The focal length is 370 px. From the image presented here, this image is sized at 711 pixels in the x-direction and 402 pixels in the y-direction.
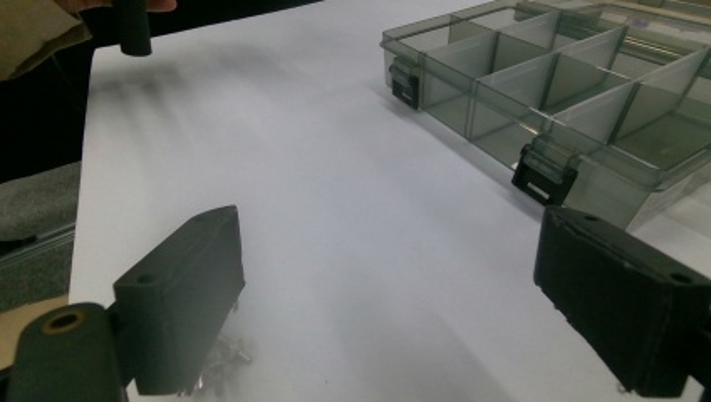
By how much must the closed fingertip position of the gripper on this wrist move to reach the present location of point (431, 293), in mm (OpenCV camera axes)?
(23, 32, 39)

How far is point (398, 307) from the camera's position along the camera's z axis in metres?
0.15

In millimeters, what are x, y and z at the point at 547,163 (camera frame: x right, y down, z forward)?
(87, -17, 164)

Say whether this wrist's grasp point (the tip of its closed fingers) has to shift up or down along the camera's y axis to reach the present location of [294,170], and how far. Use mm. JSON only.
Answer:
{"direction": "up", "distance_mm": 25}

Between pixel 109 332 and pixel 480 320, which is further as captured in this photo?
pixel 480 320

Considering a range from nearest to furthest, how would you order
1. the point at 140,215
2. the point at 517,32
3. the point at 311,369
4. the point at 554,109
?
the point at 311,369, the point at 140,215, the point at 554,109, the point at 517,32

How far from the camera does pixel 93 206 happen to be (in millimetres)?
212

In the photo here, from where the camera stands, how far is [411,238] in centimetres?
17.3

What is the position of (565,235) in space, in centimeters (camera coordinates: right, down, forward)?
(4.9, 0.8, 8.4)

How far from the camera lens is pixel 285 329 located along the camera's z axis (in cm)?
14.5

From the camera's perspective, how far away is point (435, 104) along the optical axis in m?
0.23

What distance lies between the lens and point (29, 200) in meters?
1.33

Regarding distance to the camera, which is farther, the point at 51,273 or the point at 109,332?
the point at 51,273

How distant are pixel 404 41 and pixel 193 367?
0.844 feet

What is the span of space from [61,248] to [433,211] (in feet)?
4.44

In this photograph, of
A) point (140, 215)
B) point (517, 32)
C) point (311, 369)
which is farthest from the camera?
point (517, 32)

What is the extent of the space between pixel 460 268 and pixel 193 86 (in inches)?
10.95

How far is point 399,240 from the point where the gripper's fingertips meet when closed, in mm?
63

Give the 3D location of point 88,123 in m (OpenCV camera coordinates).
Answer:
(-0.211, -0.061, 0.286)

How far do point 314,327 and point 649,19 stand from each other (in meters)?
0.40

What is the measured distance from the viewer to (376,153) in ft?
0.73

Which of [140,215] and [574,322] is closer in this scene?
[574,322]

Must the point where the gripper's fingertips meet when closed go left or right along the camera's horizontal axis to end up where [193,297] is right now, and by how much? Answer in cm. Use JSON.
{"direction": "left", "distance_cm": 4.0}

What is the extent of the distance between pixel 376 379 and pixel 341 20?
0.39 m

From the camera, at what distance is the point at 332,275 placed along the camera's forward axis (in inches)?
6.37

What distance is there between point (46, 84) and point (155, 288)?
131.7cm

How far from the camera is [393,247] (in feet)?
0.56
